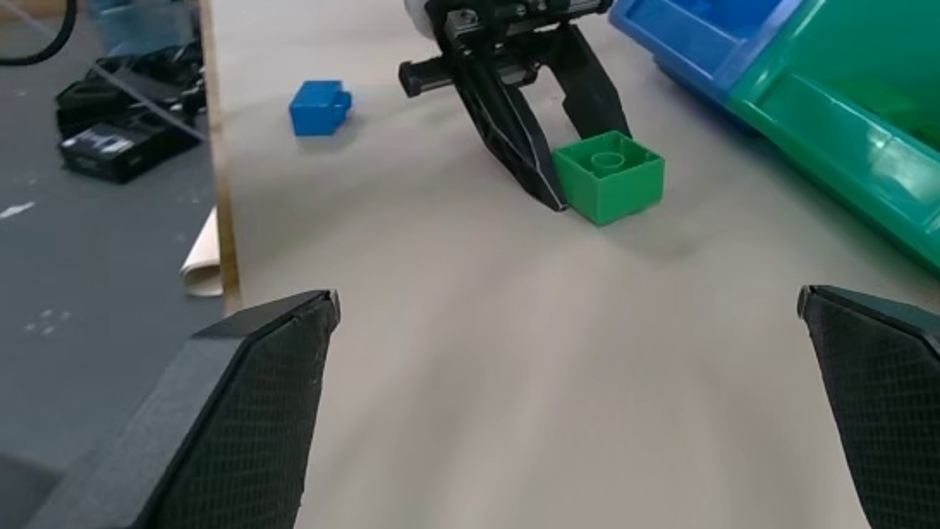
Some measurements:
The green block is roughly 0.04 m across.
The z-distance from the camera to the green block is 0.25 m.
